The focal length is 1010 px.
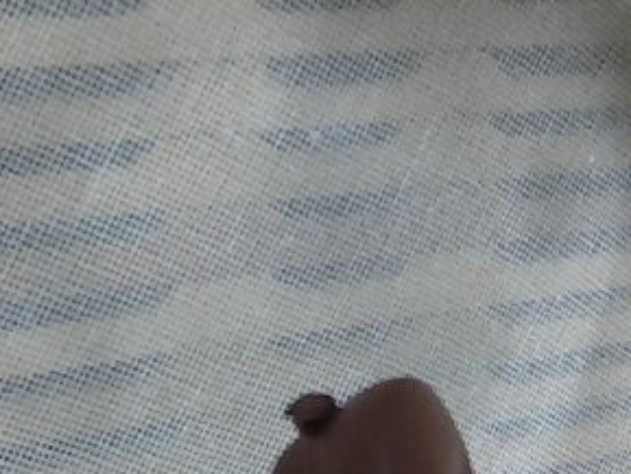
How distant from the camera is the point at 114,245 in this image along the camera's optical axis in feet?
0.63

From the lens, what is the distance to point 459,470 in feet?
0.51

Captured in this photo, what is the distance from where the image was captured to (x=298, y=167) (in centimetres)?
20.1

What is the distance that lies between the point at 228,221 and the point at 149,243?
0.02 metres

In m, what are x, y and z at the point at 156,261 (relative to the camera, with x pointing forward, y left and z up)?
(0.195, 0.030, -0.005)

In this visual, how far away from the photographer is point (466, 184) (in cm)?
21.4

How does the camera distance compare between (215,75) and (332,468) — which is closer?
(332,468)

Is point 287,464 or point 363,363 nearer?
point 287,464

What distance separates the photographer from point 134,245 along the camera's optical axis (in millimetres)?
193

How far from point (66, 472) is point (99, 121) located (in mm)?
68

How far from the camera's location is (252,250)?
20.1cm

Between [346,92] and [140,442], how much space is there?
3.14 inches

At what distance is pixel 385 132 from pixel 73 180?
63 millimetres

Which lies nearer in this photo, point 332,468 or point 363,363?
point 332,468

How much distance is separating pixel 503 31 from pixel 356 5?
0.108 feet

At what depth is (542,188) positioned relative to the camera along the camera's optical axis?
21.9cm

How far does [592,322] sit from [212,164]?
9.7 centimetres

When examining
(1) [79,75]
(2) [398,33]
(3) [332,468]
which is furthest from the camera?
(2) [398,33]

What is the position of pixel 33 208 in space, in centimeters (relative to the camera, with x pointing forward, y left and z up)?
(18.3, 5.0, 0.5)

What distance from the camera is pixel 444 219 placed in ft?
0.70

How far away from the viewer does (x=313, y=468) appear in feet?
0.52

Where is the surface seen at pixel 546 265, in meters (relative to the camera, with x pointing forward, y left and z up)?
(0.224, -0.051, -0.006)

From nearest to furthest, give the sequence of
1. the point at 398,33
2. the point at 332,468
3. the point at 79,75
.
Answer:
the point at 332,468
the point at 79,75
the point at 398,33
